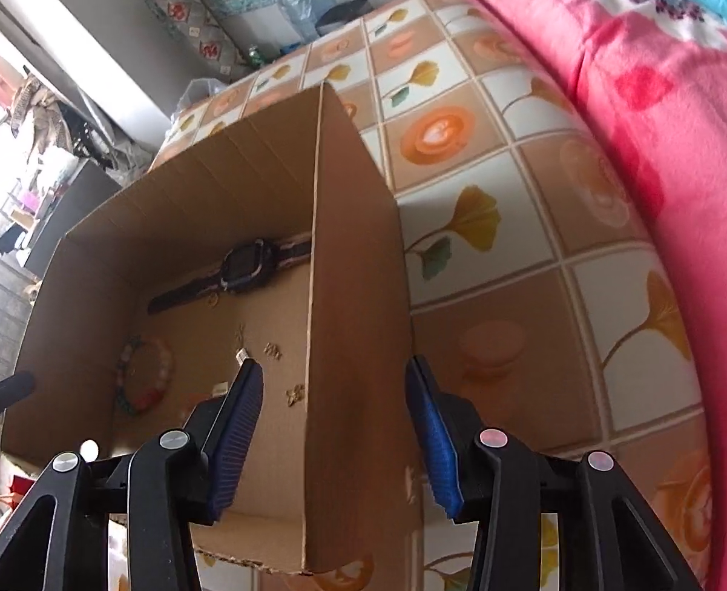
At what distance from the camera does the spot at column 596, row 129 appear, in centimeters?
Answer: 23.0
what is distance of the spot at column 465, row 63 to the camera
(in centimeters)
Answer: 29.0
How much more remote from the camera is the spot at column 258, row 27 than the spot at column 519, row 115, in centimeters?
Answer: 130.4
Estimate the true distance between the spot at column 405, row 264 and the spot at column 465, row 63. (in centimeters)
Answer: 21.6
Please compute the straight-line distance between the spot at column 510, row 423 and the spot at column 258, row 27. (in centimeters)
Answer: 210.6
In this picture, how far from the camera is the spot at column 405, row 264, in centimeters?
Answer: 23.5
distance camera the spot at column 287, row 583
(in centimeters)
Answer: 17.0
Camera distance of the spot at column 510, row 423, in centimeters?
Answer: 16.3
